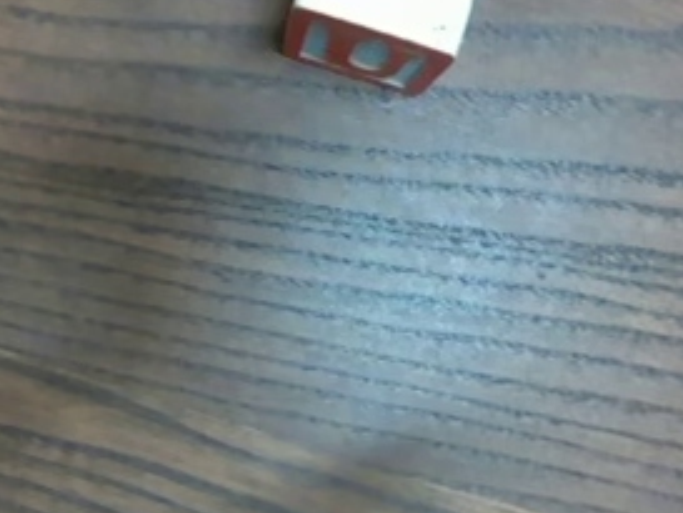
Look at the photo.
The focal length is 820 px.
The surface at (389, 426) — depth?
a) 24.3 cm b) 34.0 cm c) 17.3 cm
Answer:
c
distance camera the surface at (321, 86)
a) 17.6 cm b) 8.8 cm c) 35.4 cm
Answer:
a
Compare the depth of the surface at (401, 11) and the surface at (616, 68); which is closer to the camera?
a) the surface at (616, 68) b) the surface at (401, 11)
Answer:
b
